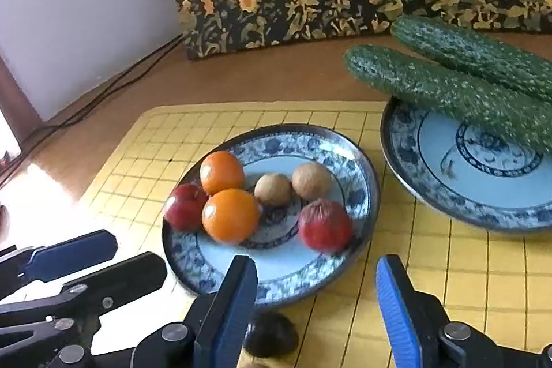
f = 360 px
- Tell me how wide the wrinkled red fruit at (325, 226) is. Give it in mm.
= 29
